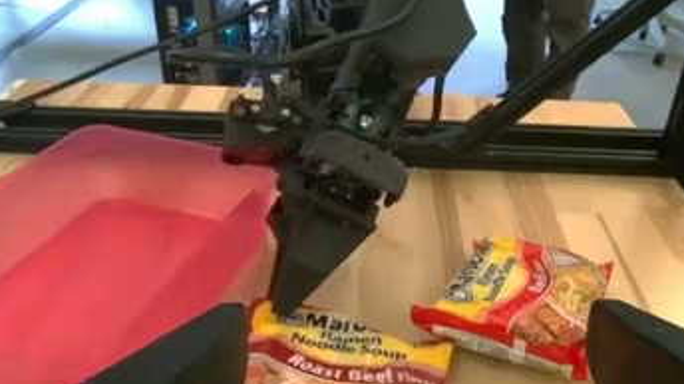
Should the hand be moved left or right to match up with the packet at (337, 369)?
The answer is left.
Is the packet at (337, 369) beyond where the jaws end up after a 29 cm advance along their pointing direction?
No.
